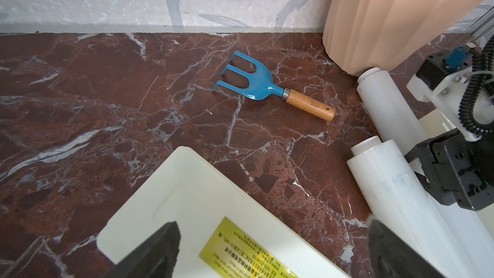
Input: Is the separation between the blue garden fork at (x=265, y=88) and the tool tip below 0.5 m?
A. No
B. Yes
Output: B
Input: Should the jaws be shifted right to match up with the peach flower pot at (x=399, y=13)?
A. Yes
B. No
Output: A
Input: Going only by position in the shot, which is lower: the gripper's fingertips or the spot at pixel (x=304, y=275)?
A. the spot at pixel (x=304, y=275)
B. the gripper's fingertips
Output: A
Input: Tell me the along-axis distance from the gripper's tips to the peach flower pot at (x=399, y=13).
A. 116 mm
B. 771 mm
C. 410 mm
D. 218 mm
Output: D
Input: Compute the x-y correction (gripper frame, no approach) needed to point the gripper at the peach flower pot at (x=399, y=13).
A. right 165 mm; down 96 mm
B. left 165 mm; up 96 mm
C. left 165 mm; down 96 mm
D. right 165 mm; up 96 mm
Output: D
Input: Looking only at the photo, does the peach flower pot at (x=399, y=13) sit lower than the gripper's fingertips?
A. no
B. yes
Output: A
